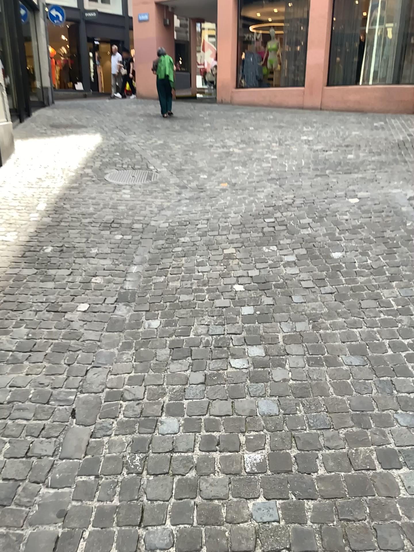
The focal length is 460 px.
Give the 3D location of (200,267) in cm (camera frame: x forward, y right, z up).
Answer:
(342, -4, 2)

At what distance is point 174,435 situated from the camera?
1.94 m

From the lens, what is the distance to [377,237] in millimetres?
3629

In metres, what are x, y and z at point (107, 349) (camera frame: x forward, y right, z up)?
(2.53, -0.54, -0.44)

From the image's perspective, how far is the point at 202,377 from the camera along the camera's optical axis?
2270 mm

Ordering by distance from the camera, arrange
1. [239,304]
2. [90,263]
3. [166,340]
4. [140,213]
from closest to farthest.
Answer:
[166,340] → [239,304] → [90,263] → [140,213]

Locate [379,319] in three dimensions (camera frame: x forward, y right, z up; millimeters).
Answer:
(2615, 988, -280)

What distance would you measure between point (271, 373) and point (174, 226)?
2.22 m

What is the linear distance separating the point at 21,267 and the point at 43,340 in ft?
3.56

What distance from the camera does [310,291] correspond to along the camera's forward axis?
297 centimetres

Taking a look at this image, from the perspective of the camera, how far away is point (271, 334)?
2.56 metres

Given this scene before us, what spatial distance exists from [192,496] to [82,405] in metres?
0.72

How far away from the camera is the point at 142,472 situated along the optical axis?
177cm

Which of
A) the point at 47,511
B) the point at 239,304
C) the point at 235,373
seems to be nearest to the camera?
the point at 47,511

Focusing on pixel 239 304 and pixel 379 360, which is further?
pixel 239 304

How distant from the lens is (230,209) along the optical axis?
4465 mm

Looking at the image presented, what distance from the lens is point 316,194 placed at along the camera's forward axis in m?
4.61

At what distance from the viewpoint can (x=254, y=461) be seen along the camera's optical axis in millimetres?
1792

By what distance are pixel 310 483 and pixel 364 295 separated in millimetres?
1464

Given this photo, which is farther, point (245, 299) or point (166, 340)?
point (245, 299)

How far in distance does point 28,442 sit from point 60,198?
3.49 m

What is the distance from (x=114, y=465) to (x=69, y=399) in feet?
1.60

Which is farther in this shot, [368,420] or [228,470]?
[368,420]
